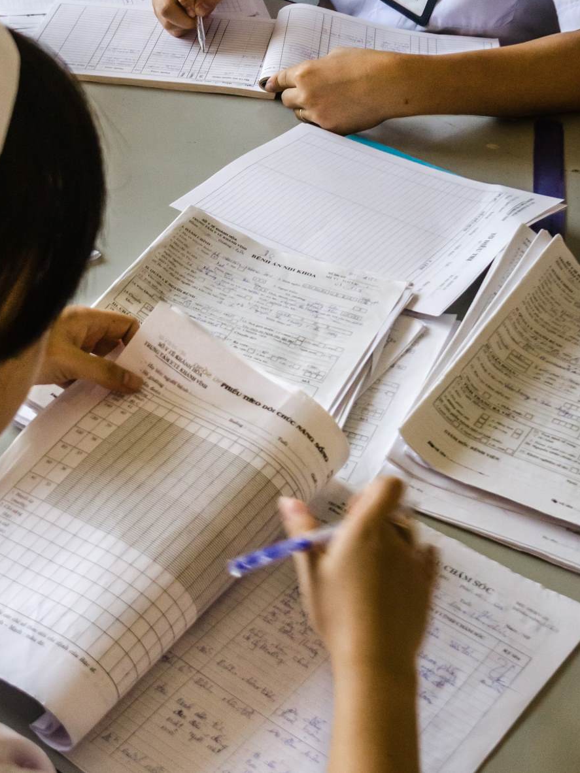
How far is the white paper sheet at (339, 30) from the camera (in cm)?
139.6
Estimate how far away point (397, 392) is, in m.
0.861
